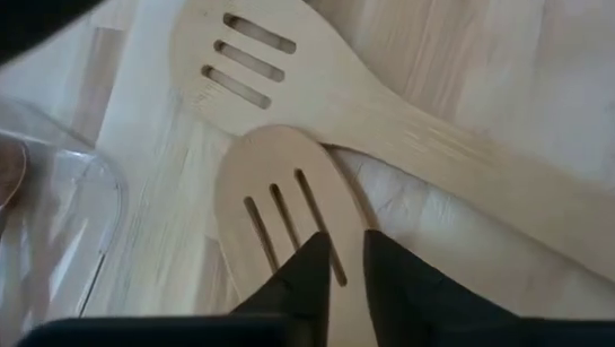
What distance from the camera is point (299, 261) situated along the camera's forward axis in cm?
8.2

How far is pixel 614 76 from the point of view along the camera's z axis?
102mm

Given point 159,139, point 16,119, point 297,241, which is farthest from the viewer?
point 16,119

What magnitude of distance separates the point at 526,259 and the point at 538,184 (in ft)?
0.075

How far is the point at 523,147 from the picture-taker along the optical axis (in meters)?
0.111

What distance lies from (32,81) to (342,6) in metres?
0.211

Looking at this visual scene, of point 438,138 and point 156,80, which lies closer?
point 438,138

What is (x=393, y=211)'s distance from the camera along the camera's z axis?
126 millimetres

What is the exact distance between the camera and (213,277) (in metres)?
0.155

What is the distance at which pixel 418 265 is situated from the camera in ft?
0.260

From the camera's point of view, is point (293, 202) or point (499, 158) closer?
point (499, 158)

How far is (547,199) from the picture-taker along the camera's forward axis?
0.106 metres

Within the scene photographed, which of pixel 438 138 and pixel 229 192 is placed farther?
pixel 229 192

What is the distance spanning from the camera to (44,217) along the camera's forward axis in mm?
212

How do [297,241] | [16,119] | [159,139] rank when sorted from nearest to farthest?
[297,241], [159,139], [16,119]

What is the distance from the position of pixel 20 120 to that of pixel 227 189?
172 mm

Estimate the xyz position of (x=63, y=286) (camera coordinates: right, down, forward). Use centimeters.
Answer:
(-13.1, 6.1, 19.6)

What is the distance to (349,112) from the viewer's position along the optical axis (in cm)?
13.6

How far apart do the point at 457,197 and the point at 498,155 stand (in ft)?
0.059

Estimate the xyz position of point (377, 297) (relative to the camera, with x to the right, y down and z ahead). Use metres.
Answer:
(0.017, 0.030, 0.088)

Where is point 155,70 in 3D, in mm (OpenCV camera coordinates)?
(-77, -52, 188)

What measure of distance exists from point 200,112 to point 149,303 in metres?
0.091
